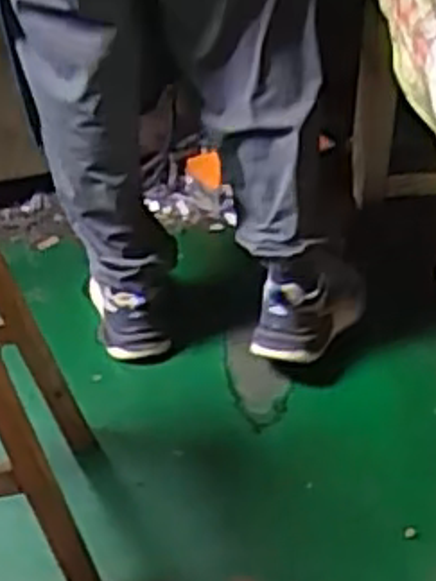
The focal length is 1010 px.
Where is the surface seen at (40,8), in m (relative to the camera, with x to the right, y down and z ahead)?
(-0.229, -0.362, 1.305)

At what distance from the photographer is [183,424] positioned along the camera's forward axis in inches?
56.19

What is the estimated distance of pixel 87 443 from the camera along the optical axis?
1357mm

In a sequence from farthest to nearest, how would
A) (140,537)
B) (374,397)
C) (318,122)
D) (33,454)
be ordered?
1. (318,122)
2. (374,397)
3. (140,537)
4. (33,454)

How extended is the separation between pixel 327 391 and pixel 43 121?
55.9cm

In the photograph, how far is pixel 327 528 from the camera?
1275 mm

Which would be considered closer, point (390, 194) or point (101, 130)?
point (101, 130)

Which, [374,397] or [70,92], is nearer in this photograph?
[70,92]

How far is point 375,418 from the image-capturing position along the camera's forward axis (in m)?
1.427

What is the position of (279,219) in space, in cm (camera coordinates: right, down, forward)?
(8.5, -9.9, 144.5)

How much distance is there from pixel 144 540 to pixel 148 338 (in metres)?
0.325

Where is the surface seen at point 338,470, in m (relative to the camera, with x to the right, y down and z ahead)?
(0.158, 0.239, 1.347)

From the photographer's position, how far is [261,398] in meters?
1.448

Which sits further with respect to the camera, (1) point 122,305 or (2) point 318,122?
(2) point 318,122

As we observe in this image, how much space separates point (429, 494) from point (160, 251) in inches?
19.69

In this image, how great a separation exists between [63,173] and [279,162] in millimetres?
311

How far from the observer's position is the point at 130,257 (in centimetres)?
147.5

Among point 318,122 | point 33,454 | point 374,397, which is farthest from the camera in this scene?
point 318,122

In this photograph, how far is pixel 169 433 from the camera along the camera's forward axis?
4.661ft

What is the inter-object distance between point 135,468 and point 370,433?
1.075ft

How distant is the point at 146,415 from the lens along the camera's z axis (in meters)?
1.468

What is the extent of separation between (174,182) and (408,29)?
108.4 centimetres

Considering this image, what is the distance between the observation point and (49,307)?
1706 millimetres
